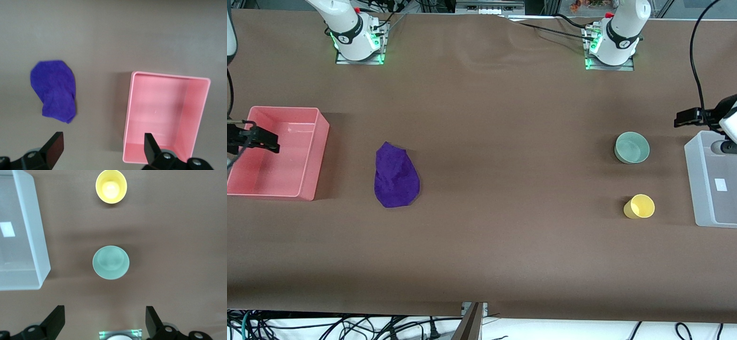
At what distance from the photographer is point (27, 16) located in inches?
18.32

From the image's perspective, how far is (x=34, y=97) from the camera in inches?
20.80

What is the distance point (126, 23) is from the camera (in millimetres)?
474

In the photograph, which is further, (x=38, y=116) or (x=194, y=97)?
(x=38, y=116)

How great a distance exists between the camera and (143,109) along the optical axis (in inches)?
21.31

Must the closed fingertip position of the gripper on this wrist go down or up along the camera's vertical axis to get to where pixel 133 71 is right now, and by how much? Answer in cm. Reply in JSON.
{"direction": "up", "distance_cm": 11.2}

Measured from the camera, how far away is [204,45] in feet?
1.617

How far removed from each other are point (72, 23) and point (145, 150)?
1.543ft

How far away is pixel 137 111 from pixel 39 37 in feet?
1.479

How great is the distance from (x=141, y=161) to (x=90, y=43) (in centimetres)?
45.8

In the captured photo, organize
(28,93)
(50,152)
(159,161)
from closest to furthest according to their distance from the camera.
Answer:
(159,161), (50,152), (28,93)

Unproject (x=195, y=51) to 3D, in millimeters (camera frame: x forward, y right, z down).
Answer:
(497, 296, -123)

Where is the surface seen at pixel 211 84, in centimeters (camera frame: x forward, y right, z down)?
(52.4, 37.3, -0.6)

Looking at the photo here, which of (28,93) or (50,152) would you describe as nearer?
(50,152)

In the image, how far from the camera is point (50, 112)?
0.500 meters

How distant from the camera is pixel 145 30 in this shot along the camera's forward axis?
1.574 feet

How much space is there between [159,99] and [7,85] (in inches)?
23.00

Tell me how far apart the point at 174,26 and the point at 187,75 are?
183 mm

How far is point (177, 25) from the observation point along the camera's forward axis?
0.478 metres

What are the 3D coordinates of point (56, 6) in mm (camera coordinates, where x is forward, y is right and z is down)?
(460, -195, -269)

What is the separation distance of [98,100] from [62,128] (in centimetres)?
19.3

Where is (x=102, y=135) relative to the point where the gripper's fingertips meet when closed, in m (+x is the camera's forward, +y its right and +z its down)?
(0.401, -0.037, 0.146)

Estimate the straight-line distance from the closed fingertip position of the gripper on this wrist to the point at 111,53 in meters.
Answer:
0.375

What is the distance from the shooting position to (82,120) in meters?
0.551

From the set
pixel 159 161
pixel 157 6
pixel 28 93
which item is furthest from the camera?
pixel 28 93

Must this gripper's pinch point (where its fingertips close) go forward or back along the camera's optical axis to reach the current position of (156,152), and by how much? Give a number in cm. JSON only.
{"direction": "back", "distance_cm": 5.0}
